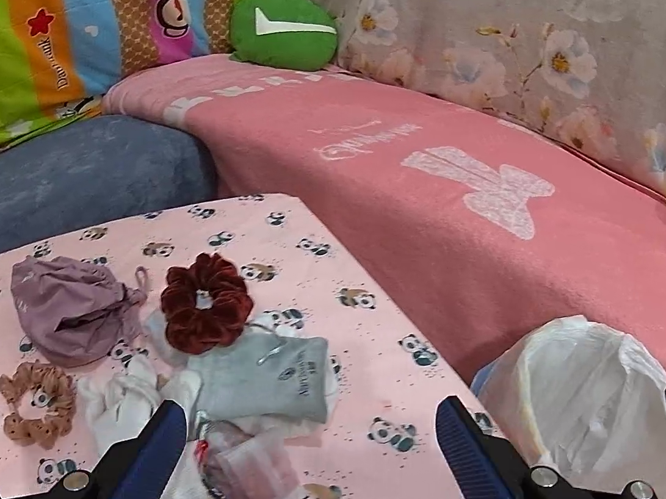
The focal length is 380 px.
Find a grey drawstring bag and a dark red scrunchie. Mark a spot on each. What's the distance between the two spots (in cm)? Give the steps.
Grey drawstring bag: pixel (74, 310), depth ≈ 23.7 cm
Dark red scrunchie: pixel (193, 329), depth ≈ 23.1 cm
Difference across the image ≈ 10.0 cm
Depth difference = 23.7 - 23.1 = 0.6 cm
Distance = √(difference across the image² + depth difference²) = √(10.0² + 0.6²) = 10.0 cm
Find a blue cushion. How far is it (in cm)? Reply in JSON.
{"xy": [97, 170], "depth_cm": 55.3}
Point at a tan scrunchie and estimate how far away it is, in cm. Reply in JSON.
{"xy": [50, 379], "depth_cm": 23.0}
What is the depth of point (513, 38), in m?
0.676
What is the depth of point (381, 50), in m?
0.939
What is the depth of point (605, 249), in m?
0.422
